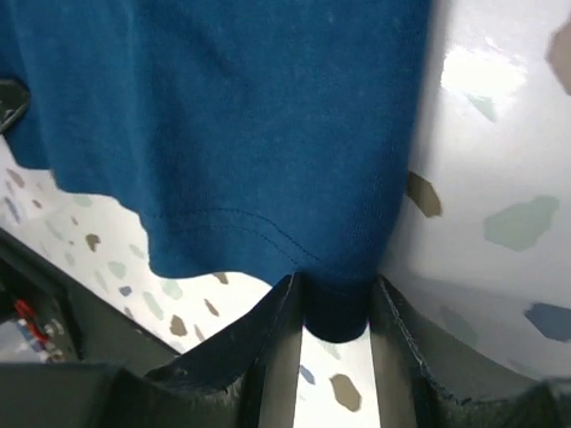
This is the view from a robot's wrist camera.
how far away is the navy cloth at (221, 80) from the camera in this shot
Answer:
roughly 14.4 centimetres
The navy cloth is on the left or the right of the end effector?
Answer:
left
